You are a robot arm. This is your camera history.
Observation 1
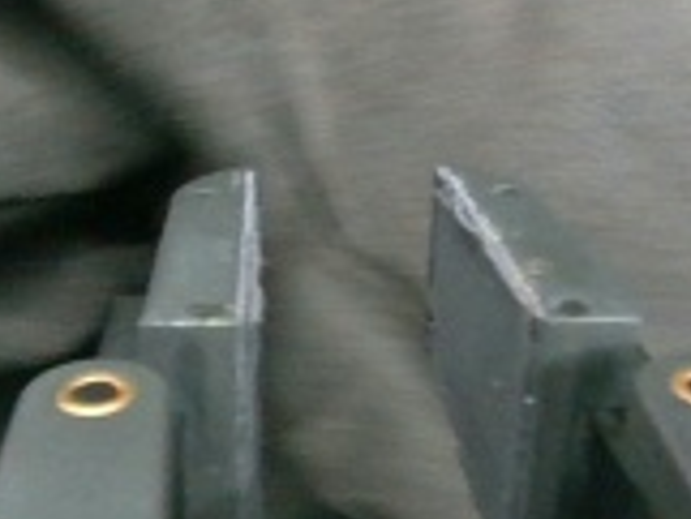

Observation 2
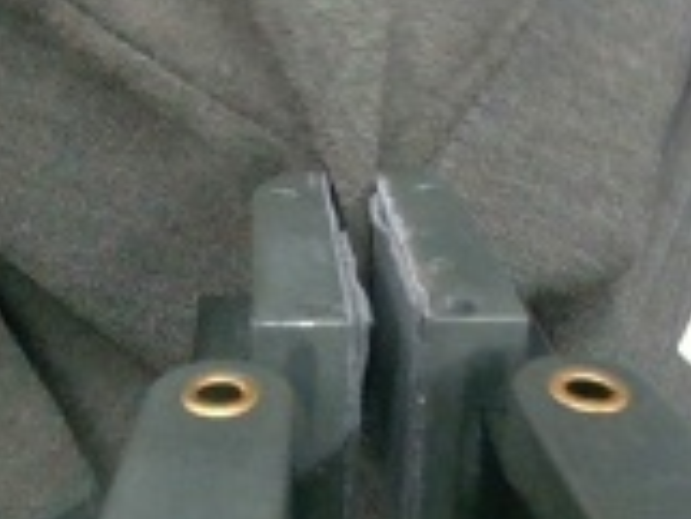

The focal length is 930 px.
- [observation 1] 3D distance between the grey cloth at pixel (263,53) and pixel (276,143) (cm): 1.3
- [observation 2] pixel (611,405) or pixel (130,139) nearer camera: pixel (611,405)
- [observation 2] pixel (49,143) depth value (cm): 10.9
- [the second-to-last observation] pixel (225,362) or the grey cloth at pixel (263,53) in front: pixel (225,362)
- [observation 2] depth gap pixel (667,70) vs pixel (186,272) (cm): 3.5
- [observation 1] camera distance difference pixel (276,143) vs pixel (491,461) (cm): 4.7
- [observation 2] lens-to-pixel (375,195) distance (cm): 10.3
